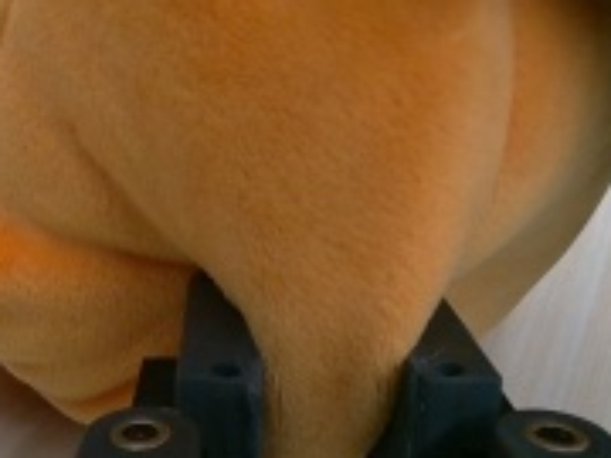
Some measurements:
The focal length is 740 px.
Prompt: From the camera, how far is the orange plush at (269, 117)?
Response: 8.0 centimeters

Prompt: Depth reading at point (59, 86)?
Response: 9.1 centimeters

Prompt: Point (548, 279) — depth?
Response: 24.4 centimeters

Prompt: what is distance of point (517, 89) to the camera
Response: 10.6 centimeters

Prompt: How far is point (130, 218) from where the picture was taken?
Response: 9.3 centimeters

